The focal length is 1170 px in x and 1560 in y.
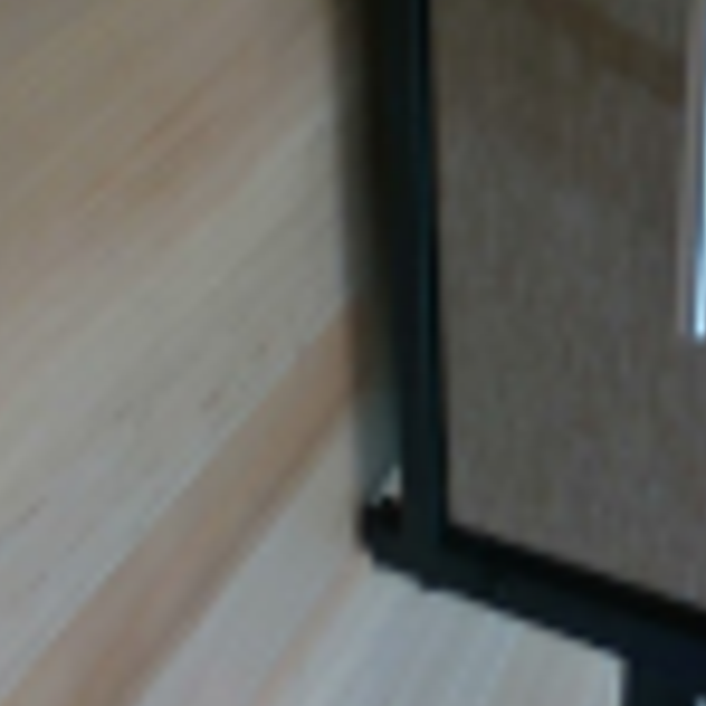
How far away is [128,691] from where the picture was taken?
1.059 feet

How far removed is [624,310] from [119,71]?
0.520 ft

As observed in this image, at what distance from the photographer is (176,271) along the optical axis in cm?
31.8

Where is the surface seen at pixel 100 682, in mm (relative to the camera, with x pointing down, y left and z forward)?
(65, 66, 312)

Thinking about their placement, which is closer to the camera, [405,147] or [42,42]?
[42,42]

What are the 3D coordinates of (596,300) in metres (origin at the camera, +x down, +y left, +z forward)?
(-0.012, -0.075, 0.359)

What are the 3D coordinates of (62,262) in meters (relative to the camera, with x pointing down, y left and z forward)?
(-0.016, 0.068, 0.282)

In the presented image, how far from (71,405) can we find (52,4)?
0.231 feet

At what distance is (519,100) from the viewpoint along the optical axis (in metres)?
0.35

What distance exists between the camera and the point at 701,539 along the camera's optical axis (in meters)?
0.36

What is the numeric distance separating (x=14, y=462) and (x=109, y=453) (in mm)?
31

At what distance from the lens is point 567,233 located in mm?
358

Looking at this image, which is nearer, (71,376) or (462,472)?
(71,376)

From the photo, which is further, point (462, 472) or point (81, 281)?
point (462, 472)

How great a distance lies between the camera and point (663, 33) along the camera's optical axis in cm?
32.6

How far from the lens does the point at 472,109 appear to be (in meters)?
0.36

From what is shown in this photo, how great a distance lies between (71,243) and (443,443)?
0.16m

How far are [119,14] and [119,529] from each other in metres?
0.10

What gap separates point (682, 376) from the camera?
1.155ft

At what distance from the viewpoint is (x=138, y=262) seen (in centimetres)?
30.5
